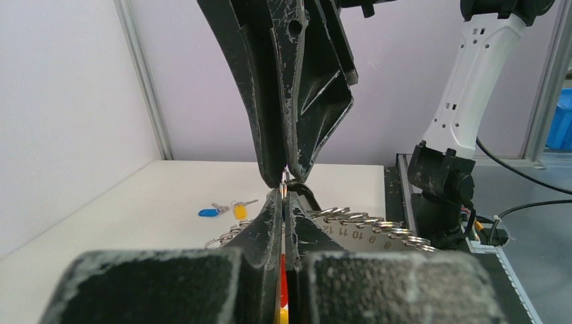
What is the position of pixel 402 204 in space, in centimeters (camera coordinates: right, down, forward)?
(23.8, 8.6, 59.5)

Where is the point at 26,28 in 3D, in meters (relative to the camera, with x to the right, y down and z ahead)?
(-0.517, -0.266, 0.587)

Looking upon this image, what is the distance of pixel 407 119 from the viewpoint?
29.46 inches

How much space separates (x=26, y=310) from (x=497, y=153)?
3.227 feet

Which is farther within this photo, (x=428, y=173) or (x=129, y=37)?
(x=129, y=37)

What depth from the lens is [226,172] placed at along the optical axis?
2.668ft

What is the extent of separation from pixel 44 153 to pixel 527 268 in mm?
906

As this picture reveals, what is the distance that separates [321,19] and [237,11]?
1.90 inches

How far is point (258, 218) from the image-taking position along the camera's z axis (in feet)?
0.344

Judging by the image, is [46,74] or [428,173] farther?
[46,74]

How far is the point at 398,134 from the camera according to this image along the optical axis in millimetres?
770

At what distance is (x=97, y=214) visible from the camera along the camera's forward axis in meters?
0.676

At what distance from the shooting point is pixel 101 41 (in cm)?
74.9

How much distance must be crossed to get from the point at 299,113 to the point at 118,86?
2.664ft

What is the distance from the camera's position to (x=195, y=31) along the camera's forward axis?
795 mm

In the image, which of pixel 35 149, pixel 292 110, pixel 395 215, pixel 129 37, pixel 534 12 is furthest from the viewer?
pixel 129 37

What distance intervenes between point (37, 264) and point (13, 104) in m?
0.311

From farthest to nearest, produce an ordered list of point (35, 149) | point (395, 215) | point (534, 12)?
point (35, 149) → point (395, 215) → point (534, 12)

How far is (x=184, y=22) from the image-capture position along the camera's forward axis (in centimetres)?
79.3

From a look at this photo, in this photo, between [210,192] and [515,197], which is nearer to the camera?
[515,197]

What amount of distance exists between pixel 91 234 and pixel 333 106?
0.623 meters

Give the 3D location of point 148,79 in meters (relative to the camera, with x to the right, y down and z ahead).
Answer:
(-0.413, -0.248, 0.885)

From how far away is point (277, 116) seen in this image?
163 millimetres
